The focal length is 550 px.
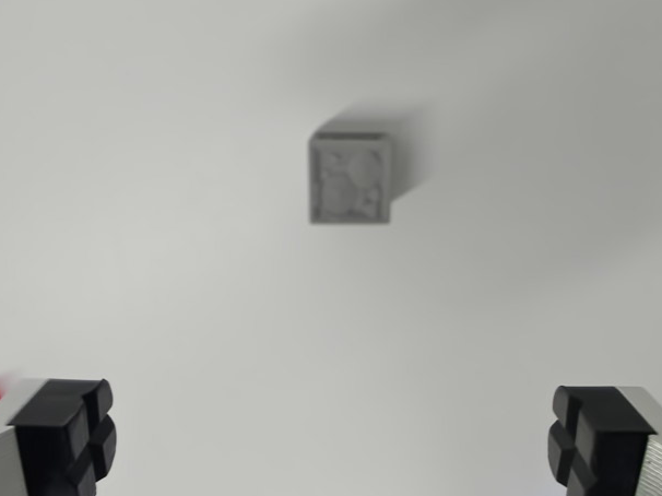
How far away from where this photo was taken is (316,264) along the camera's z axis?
421 mm

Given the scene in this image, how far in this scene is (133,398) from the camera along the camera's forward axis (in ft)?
1.504

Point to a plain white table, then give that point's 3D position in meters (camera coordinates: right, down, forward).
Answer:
(204, 293), at (-0.097, 0.035, 0.430)

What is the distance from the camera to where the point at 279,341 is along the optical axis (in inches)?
17.33

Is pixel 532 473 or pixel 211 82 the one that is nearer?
pixel 211 82

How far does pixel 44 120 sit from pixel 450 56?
0.937ft

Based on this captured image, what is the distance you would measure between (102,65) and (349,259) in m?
0.218

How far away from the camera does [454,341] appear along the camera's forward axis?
0.436 metres

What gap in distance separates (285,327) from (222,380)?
71 millimetres

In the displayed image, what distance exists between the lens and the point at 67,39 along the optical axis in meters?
0.380

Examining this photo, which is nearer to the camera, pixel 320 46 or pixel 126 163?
pixel 320 46

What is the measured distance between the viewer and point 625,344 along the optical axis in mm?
432

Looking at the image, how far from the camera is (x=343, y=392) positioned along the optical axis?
17.79 inches

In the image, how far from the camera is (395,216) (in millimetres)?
409

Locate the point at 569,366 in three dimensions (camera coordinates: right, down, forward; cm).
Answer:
(19.1, 9.5, 43.9)

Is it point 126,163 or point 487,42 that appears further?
point 126,163

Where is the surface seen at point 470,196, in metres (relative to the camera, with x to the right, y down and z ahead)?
(0.102, -0.038, 0.403)

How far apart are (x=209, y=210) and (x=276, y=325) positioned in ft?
0.339
